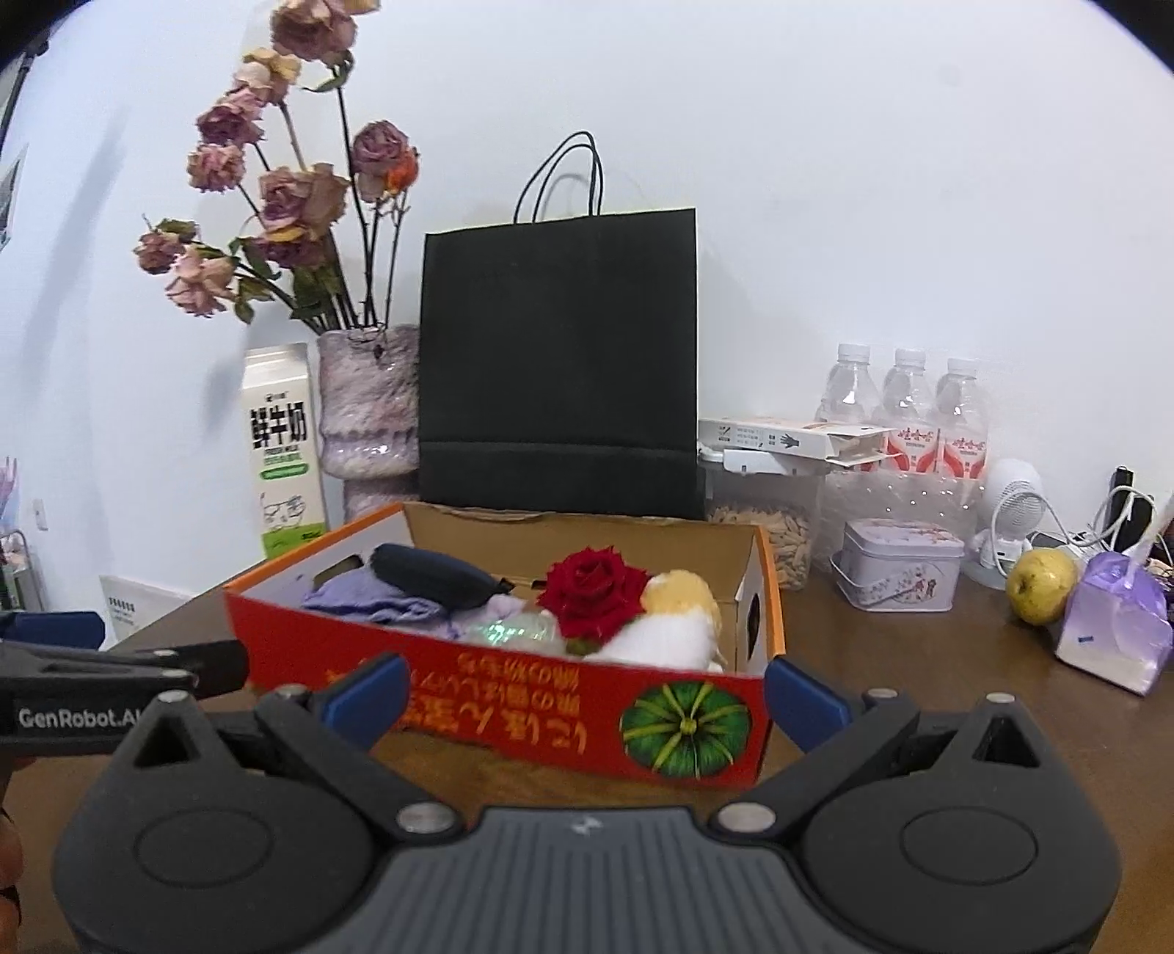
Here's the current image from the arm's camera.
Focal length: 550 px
Width across the red rose, please. Use centimeters. No need to be exact. Just the number.

5

closer to camera: the cardboard box seen at (548, 710) or the black paper bag?

cardboard box

